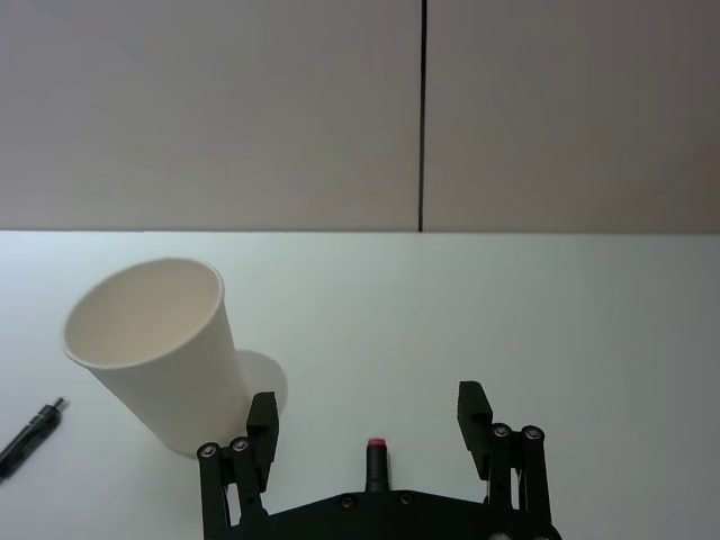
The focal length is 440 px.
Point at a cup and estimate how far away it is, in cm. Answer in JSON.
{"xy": [149, 331], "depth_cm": 29.6}
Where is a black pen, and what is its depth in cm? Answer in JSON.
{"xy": [46, 421], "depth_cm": 32.5}
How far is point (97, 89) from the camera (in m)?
0.417
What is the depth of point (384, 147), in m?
0.422
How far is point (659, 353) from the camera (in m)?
0.346
